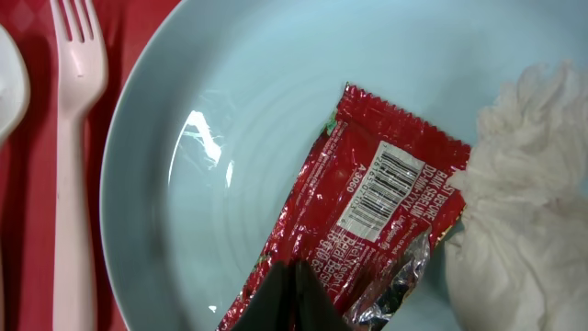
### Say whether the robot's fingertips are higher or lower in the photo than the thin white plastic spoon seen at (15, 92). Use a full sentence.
In the photo, the robot's fingertips appear lower than the thin white plastic spoon seen at (15, 92).

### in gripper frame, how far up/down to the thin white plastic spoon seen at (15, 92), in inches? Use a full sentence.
The TCP, moving up or down in the gripper's own frame to center on the thin white plastic spoon seen at (15, 92), needs to go 2 in up.

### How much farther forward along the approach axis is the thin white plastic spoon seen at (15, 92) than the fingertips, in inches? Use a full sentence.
The thin white plastic spoon seen at (15, 92) lies ahead of the gripper tips, along the gripper axis, by 2 in.

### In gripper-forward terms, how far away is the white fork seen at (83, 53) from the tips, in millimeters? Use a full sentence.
Counting only the direction the gripper points, the white fork seen at (83, 53) is ahead of the jaw tips by 61 mm.

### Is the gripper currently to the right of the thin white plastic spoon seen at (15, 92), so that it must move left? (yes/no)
Yes.

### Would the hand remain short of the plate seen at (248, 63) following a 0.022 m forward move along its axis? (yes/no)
Yes.

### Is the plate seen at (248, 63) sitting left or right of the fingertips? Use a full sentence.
Measured against the claw, the plate seen at (248, 63) lies left.

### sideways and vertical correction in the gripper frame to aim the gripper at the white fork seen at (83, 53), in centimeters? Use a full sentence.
The in-plane displacement from the gripper axis to the white fork seen at (83, 53) amounts to 9 cm left and 6 cm up.

